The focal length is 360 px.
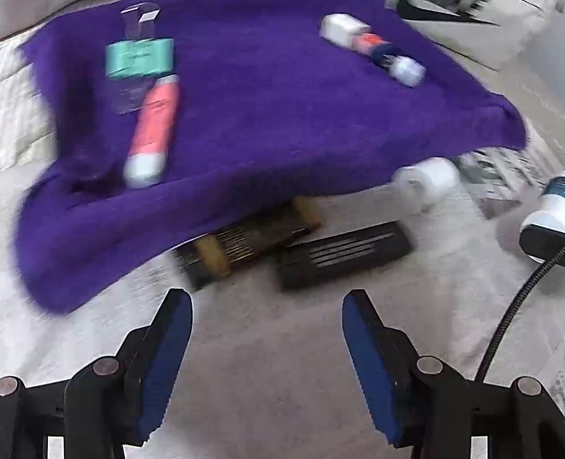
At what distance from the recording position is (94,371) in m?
0.07

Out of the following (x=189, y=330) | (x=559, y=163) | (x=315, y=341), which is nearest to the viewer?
(x=189, y=330)

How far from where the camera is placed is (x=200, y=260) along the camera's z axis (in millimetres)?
157

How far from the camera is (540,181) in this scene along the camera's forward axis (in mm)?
269

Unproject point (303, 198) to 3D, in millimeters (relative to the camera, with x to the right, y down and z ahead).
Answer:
(11, -16, 187)

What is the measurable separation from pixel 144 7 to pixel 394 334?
0.26 m

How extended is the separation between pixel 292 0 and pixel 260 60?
0.10 metres

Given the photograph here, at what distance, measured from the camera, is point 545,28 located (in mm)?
336

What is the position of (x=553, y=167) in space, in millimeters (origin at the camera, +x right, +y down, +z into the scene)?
(281, -58, 284)

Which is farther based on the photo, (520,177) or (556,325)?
(520,177)

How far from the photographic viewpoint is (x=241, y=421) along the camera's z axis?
0.13 metres

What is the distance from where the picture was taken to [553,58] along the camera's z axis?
19.39 inches

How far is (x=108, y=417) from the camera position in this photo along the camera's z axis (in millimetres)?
61

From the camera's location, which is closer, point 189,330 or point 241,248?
point 189,330

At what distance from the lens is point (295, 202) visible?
0.605 feet

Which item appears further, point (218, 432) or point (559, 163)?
point (559, 163)

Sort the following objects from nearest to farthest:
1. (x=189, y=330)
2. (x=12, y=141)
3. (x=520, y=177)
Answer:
1. (x=189, y=330)
2. (x=12, y=141)
3. (x=520, y=177)

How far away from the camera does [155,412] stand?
0.07 meters

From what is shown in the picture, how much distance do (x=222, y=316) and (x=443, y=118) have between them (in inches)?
7.32

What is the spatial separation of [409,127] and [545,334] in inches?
6.40

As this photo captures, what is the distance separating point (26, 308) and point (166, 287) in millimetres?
71

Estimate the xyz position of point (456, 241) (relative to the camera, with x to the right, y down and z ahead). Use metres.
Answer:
(0.111, 0.009, 0.208)

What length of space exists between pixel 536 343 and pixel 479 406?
15.6cm
